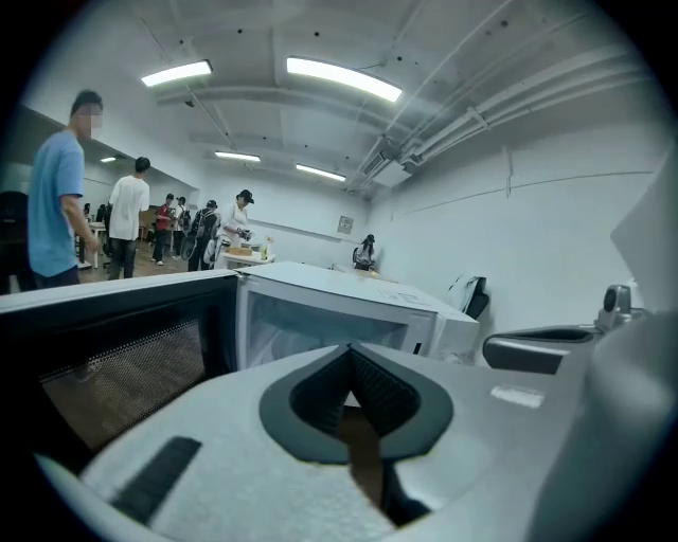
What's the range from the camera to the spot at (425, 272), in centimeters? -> 227.5
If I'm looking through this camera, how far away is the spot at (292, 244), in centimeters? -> 461.6
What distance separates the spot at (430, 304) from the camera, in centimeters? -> 29.1
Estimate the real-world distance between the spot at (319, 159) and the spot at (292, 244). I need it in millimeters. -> 2487
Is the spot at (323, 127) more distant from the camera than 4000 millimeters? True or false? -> false
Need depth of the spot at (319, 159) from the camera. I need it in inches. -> 144.9
